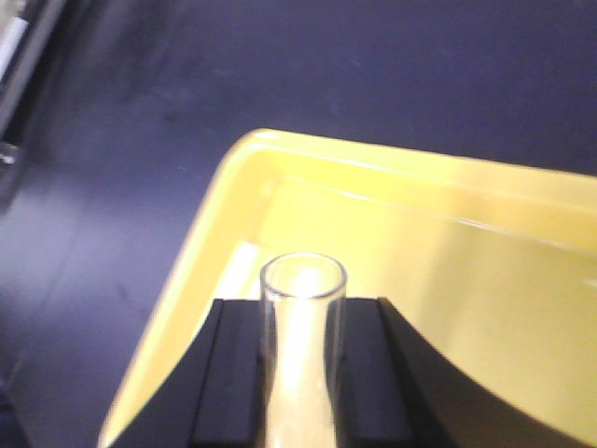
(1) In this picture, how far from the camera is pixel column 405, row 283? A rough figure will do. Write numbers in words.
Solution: Twenty-four centimetres.
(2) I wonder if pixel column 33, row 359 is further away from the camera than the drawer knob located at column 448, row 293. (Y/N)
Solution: No drawer knob visible.
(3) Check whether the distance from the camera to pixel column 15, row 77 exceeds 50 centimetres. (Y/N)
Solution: Y.
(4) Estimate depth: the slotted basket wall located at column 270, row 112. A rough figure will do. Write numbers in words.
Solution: No slotted basket wall in this image.
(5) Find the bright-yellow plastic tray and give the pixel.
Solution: column 448, row 280
